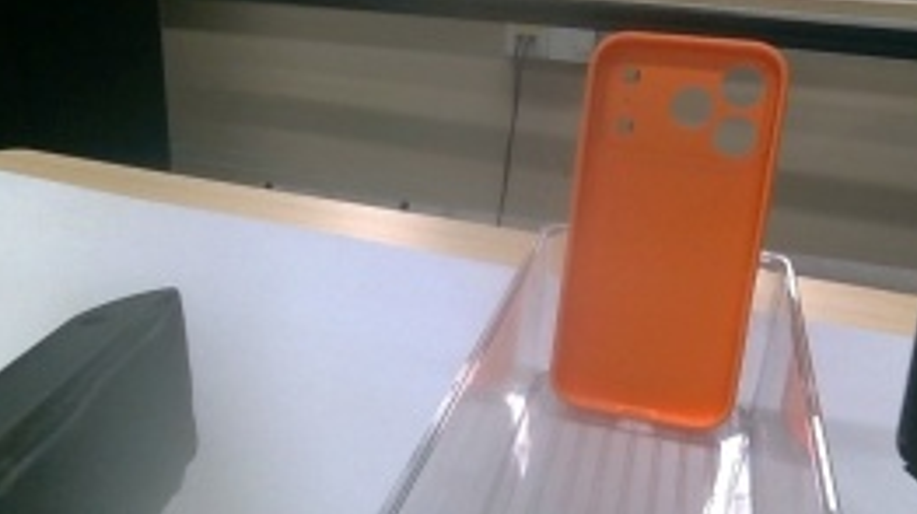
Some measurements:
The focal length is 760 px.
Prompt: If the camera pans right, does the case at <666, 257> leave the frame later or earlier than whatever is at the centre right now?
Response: later

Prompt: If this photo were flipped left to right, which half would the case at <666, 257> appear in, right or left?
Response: left

